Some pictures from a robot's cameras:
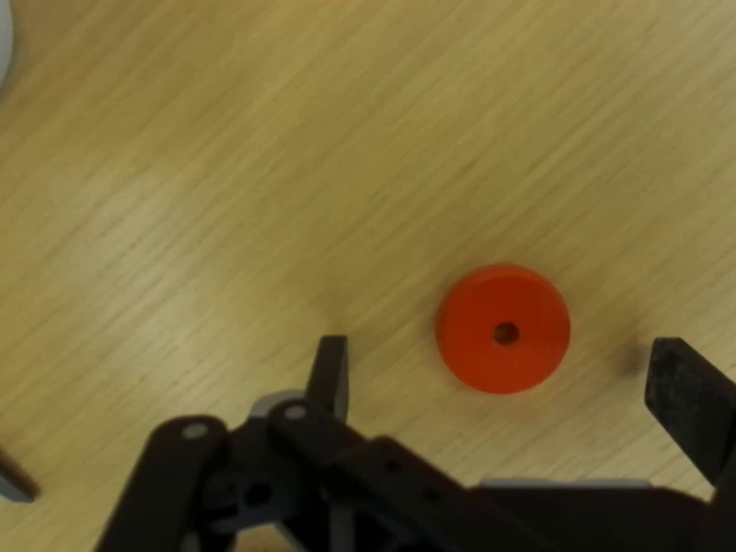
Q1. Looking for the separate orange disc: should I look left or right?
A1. Right.

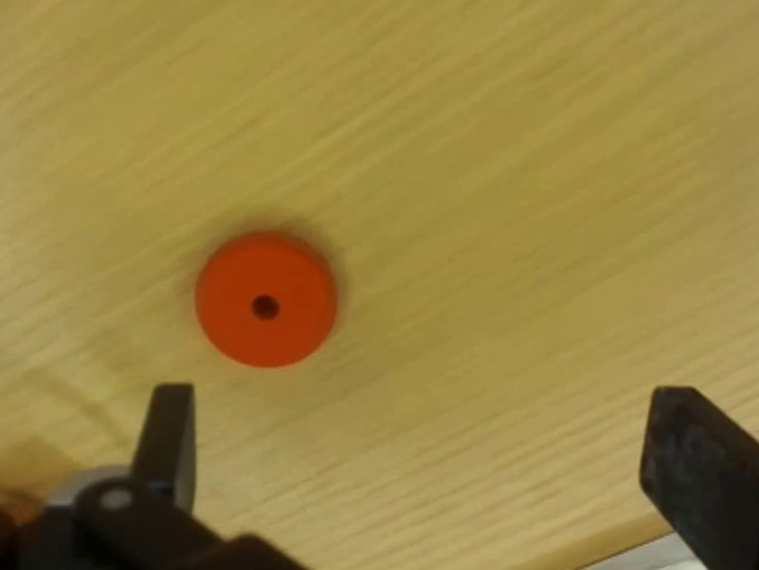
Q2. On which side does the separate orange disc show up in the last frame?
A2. Left.

